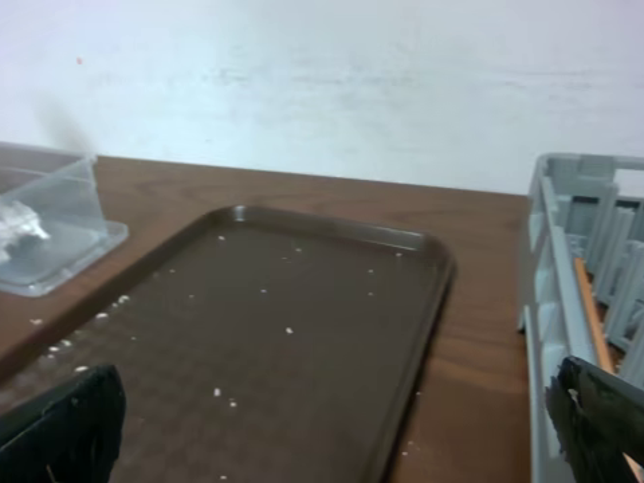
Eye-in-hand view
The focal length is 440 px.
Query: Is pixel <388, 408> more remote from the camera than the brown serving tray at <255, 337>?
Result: No.
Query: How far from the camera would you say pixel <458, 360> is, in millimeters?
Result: Close to 331 mm.
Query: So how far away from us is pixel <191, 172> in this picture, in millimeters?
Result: The depth is 712 mm.
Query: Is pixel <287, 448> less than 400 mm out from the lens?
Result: Yes.
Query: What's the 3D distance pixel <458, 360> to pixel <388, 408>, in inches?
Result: roughly 2.9 in
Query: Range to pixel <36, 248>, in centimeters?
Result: Depth: 48.1 cm.
